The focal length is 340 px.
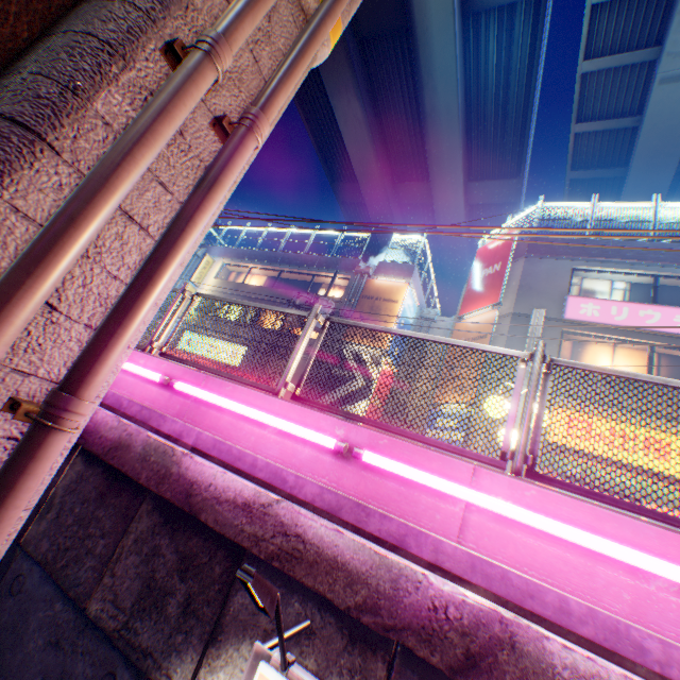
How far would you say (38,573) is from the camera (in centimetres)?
317

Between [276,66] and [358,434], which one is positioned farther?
[276,66]

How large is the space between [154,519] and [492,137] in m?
30.5

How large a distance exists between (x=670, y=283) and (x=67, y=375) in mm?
18276

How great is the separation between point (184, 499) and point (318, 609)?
52.5 inches

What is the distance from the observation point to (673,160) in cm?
1969

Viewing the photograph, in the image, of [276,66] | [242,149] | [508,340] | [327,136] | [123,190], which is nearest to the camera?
[123,190]

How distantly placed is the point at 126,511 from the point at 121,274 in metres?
2.18

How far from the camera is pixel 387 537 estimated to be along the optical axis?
7.27 feet

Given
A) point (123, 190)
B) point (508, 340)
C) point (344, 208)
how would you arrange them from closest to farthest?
point (123, 190), point (508, 340), point (344, 208)

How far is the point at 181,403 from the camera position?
396cm

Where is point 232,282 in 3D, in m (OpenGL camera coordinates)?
(-7.95, 4.27, -25.08)

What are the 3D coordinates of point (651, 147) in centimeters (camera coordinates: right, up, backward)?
(1786, 1104, -1947)

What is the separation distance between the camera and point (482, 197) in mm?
29500

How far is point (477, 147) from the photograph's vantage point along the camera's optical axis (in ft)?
85.6

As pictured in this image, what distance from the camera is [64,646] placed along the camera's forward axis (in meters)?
2.77

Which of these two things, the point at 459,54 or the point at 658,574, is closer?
the point at 658,574

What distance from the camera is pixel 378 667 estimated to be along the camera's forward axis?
6.65 feet

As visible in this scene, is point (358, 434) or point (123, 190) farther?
point (358, 434)

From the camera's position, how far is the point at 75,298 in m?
2.23

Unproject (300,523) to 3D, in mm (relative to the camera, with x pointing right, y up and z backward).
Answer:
(-280, -1290, -2393)

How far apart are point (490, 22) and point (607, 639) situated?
27501 millimetres

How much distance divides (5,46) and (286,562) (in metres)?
3.96
